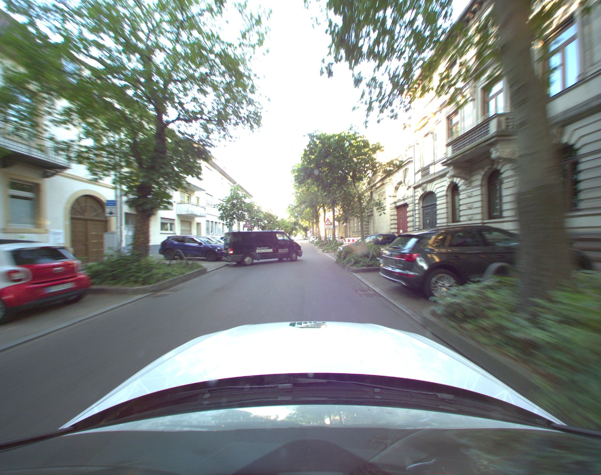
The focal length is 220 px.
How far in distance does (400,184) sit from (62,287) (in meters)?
21.0

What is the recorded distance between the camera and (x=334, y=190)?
39.5 ft

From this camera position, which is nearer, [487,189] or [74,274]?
[74,274]

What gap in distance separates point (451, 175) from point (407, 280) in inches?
362

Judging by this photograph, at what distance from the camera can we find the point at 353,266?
32.5 feet

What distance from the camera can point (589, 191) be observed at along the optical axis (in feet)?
21.9

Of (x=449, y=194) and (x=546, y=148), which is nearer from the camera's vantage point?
(x=546, y=148)

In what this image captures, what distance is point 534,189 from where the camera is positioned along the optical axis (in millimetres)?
2796

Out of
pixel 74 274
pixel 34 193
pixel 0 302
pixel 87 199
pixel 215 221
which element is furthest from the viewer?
pixel 215 221

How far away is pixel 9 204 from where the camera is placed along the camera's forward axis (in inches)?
339

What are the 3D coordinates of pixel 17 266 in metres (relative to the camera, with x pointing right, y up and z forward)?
(-5.67, -0.59, 4.44)

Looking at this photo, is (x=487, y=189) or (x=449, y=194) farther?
(x=449, y=194)

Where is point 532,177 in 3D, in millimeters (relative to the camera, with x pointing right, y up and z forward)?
(2872, 728, 2842)

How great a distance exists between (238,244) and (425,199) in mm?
13462

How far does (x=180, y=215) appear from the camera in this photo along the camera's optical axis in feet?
68.2

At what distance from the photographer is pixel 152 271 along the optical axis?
711 centimetres

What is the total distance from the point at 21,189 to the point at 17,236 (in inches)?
135

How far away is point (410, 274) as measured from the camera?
503 centimetres

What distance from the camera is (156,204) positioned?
7726 mm

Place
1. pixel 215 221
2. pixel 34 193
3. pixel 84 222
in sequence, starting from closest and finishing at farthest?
pixel 34 193 < pixel 84 222 < pixel 215 221

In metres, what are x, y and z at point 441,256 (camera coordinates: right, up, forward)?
(3.03, -0.45, 4.99)

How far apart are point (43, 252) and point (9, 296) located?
1.05 metres

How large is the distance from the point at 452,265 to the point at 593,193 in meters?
5.78
